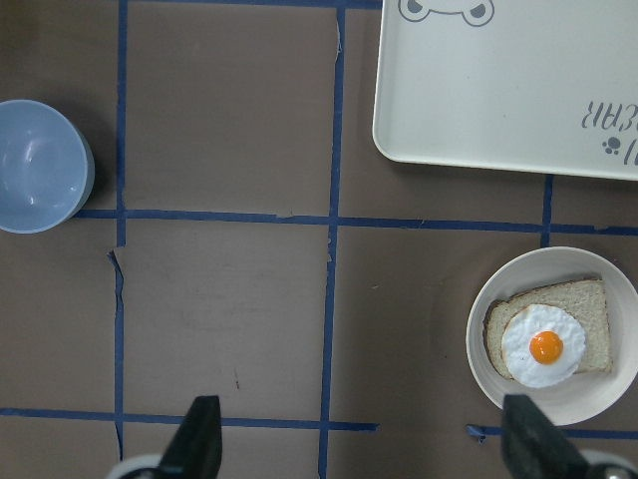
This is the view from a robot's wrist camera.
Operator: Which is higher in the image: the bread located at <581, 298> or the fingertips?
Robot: The bread located at <581, 298>
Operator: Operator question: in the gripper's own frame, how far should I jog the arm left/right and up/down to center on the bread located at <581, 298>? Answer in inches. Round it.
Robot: Right 11 inches, down 2 inches
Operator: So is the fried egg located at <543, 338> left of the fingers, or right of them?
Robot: Right
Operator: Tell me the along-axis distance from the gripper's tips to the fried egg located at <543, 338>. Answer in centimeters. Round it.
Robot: 33 centimeters
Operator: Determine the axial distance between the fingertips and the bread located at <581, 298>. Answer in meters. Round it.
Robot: 0.35 meters
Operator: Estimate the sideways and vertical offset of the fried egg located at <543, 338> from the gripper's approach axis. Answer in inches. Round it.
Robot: Right 9 inches, down 3 inches
